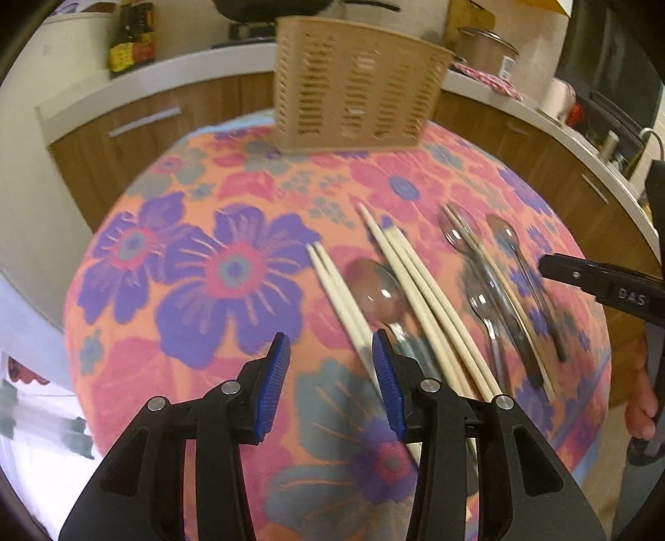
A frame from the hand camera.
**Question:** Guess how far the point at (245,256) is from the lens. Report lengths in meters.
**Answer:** Around 0.160 meters

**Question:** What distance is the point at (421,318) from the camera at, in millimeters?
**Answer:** Around 147 millimeters

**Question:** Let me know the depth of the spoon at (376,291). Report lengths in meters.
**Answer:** Around 0.157 meters

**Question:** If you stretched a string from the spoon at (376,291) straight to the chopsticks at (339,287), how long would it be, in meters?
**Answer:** Around 0.024 meters

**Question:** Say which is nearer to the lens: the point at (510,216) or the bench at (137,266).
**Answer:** The bench at (137,266)

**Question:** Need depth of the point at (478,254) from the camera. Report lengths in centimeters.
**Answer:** Around 19.3 centimeters

